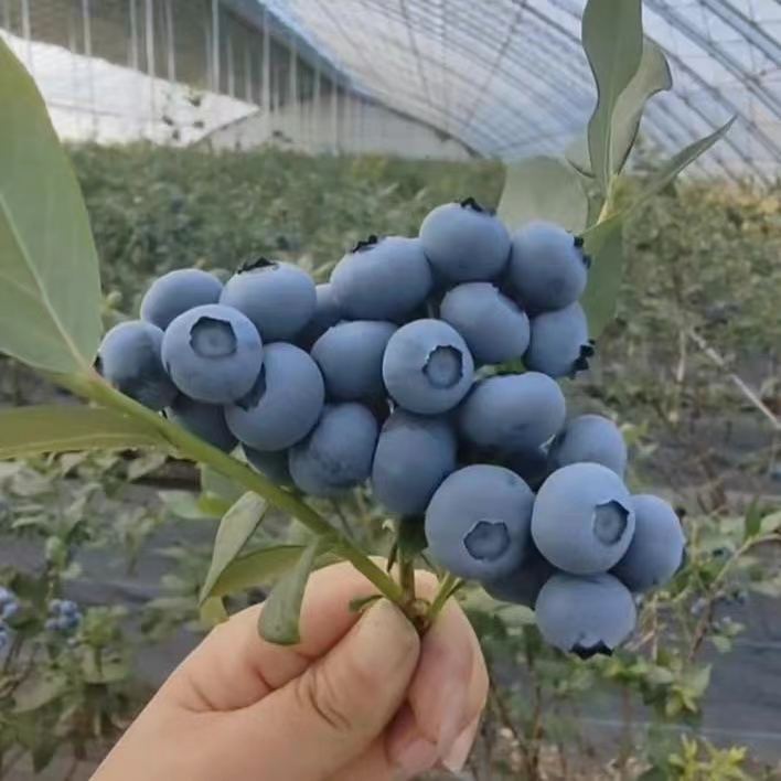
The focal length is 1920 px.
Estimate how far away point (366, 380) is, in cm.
35.5
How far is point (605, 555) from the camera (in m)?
0.34
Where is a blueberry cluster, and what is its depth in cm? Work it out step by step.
Location: (421, 406)
Edge pixels: (161, 278), (682, 538)
Apparent size = √((682 − 161)² + (538 − 278)²) = 582 px
Real size ≈ 10.7 cm
Depth = focal length × real size / apparent size = 1920 × 10.7 / 582 = 35.3 cm
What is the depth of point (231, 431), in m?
0.36
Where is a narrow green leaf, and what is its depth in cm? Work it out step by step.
Location: (628, 110)
Edge pixels: (584, 174), (663, 52)
Apparent size = √((663 − 584)² + (174 − 52)²) = 145 px
Real size ≈ 3.0 cm
Depth = focal length × real size / apparent size = 1920 × 3.0 / 145 = 39.7 cm
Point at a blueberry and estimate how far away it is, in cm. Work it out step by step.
Location: (480, 522)
Edge pixels: (462, 577), (498, 467)
Apparent size = √((498 − 462)² + (577 − 467)²) = 116 px
Real size ≈ 2.1 cm
Depth = focal length × real size / apparent size = 1920 × 2.1 / 116 = 34.8 cm
